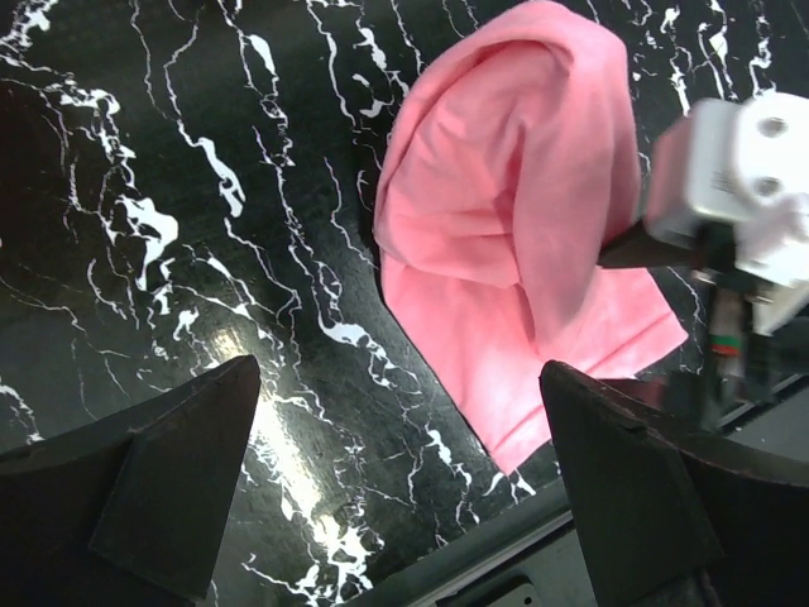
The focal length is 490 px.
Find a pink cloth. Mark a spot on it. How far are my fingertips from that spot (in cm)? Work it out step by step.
Where the fingertips would meet: at (399, 372), depth ≈ 14.9 cm
Pink cloth: at (510, 180), depth ≈ 26.4 cm
Ahead = object depth - fingertip depth = 26.4 - 14.9 = 11.5 cm
Right of the fingertips ≈ 5.8 cm
Down from the fingertips ≈ -8.8 cm
Straight-line distance = sqrt(ahead^2 + right^2 + down^2) = sqrt(11.5^2 + 5.8^2 + (-8.8)^2) = 15.6 cm
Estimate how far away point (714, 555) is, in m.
0.067
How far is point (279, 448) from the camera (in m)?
0.332
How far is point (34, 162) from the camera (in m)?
0.289
